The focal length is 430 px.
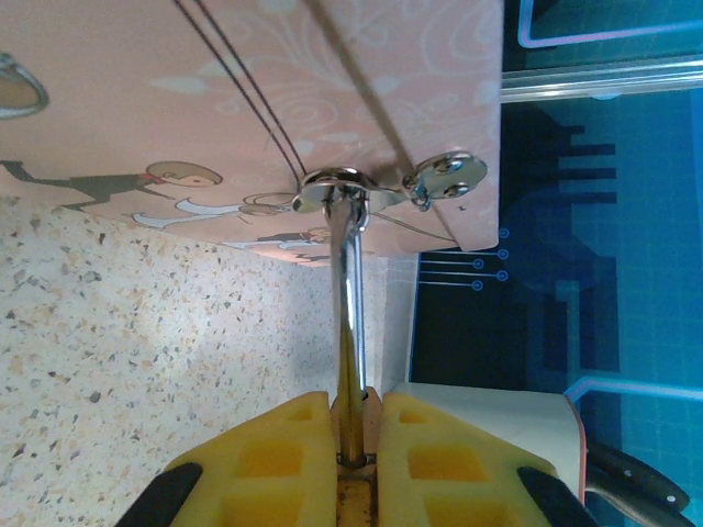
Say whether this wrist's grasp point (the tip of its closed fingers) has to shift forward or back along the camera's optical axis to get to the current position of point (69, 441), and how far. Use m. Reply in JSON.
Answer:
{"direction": "forward", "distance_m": 0.028}

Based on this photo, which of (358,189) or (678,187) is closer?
(358,189)

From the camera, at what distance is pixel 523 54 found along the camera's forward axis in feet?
2.33

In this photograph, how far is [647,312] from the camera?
2.053ft

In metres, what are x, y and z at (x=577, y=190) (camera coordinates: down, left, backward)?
(-0.120, -0.373, -0.701)

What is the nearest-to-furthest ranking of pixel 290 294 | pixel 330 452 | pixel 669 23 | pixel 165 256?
1. pixel 330 452
2. pixel 165 256
3. pixel 290 294
4. pixel 669 23

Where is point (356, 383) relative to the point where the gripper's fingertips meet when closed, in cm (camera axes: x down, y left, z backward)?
(-1.2, 0.0, 1.5)

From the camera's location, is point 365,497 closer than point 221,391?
Yes

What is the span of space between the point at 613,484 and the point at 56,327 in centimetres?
56.8

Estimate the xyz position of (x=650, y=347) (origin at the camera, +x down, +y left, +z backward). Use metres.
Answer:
(0.123, -0.434, -0.613)

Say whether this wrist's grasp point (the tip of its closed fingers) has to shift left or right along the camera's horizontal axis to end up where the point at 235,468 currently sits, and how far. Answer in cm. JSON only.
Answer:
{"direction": "left", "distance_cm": 2.0}

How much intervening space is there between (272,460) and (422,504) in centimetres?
2.7

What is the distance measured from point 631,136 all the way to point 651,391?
40.4 cm

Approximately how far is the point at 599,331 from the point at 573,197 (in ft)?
0.72

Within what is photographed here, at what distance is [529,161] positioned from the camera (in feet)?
2.42

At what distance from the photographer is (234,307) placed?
198 millimetres

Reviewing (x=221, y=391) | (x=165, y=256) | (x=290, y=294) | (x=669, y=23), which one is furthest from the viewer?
(x=669, y=23)

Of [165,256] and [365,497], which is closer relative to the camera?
[365,497]

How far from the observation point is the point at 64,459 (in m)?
0.12

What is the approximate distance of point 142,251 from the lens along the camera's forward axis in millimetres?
144

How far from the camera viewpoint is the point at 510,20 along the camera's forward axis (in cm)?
65.1

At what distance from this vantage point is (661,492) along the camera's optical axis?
46.6 cm

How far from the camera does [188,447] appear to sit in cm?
17.0

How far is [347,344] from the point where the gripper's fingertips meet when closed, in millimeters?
25

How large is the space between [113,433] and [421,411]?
10.8 centimetres

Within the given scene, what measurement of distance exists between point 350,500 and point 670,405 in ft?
2.30

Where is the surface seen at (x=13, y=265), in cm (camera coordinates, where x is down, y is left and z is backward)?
(0.1, 8.4, -10.5)
